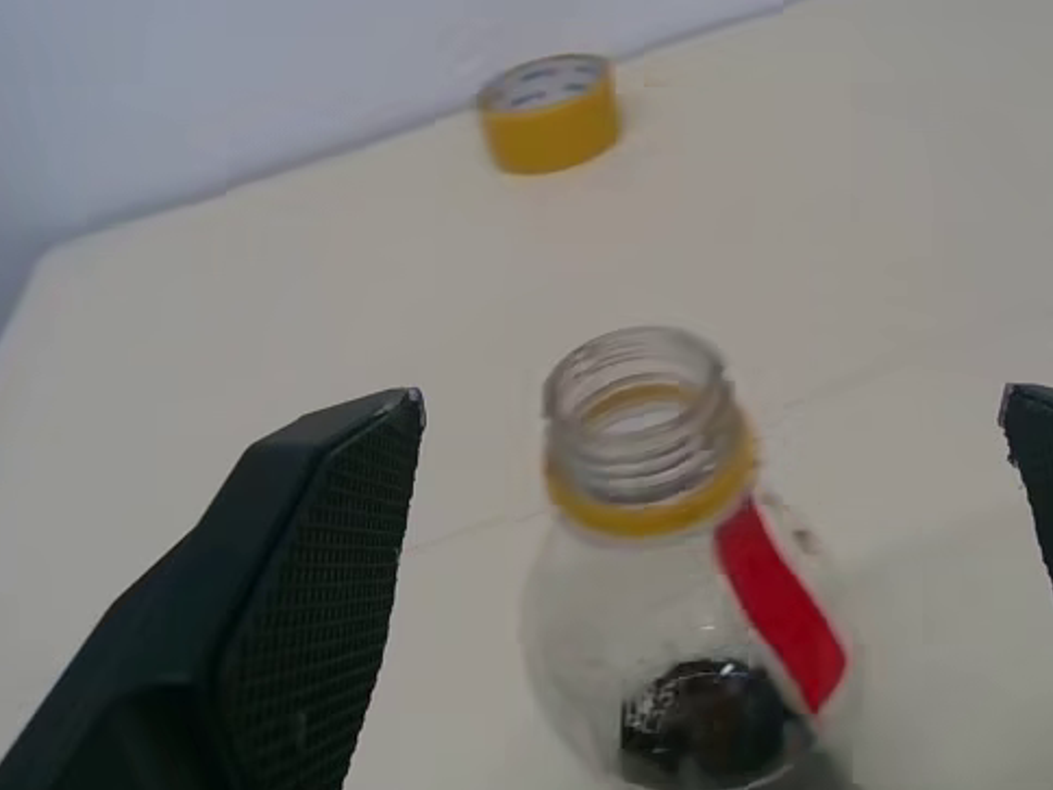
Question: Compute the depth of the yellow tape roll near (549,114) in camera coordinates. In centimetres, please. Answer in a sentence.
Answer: The range from the camera to the yellow tape roll near (549,114) is 52.0 centimetres.

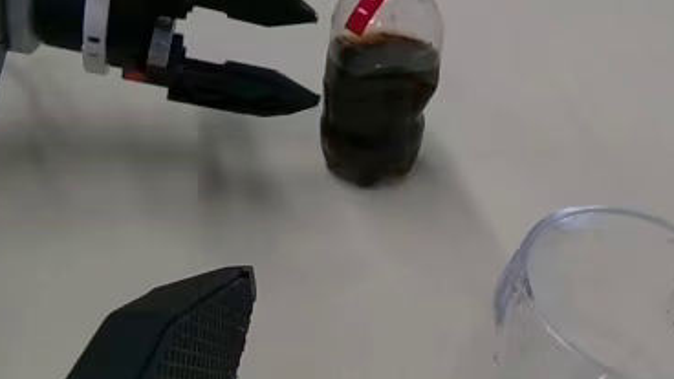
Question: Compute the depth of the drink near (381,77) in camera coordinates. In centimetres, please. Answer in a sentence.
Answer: The range from the camera to the drink near (381,77) is 37.8 centimetres.

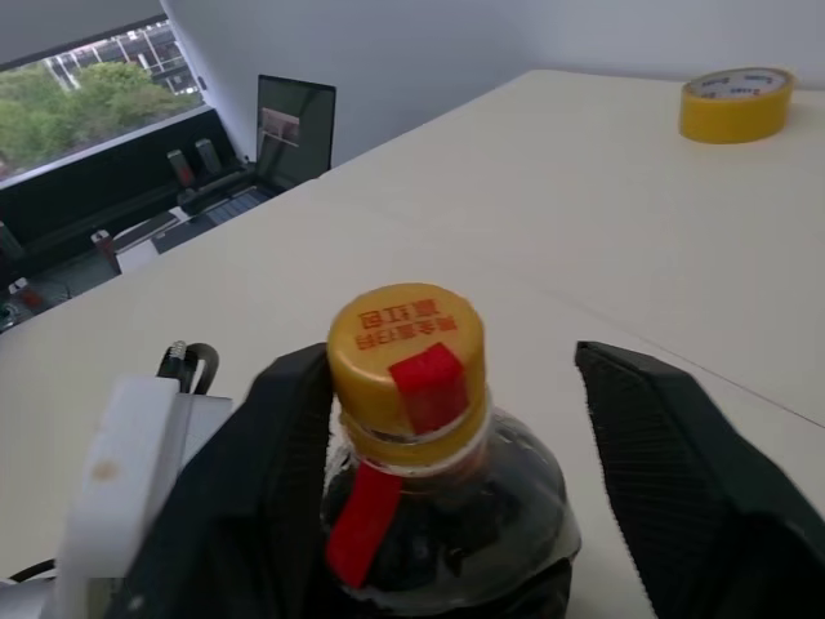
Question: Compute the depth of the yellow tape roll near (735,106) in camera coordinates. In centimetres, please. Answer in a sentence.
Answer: The range from the camera to the yellow tape roll near (735,106) is 44.9 centimetres.

